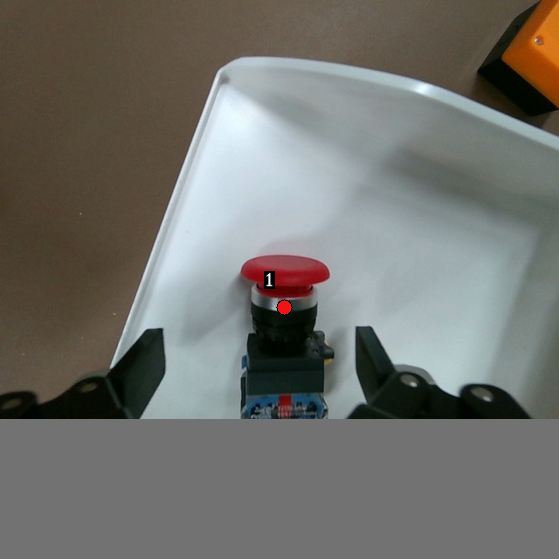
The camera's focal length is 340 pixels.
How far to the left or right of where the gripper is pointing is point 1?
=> right by 1.2 centimetres
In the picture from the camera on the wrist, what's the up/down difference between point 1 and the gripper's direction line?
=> up by 2.1 centimetres
